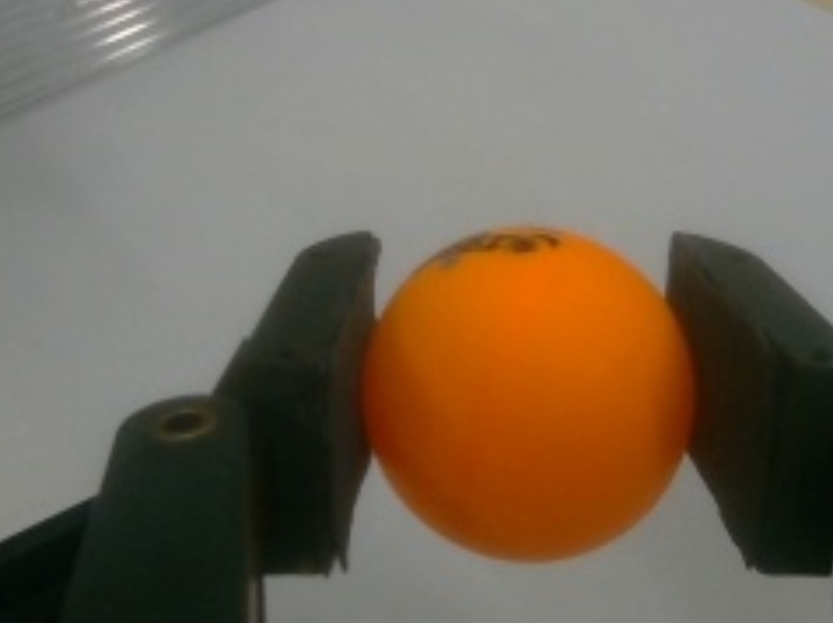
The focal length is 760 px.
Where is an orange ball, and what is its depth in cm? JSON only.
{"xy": [530, 365], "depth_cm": 7.2}
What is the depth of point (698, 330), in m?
0.086
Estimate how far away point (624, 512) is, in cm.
7.6
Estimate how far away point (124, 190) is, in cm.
25.2
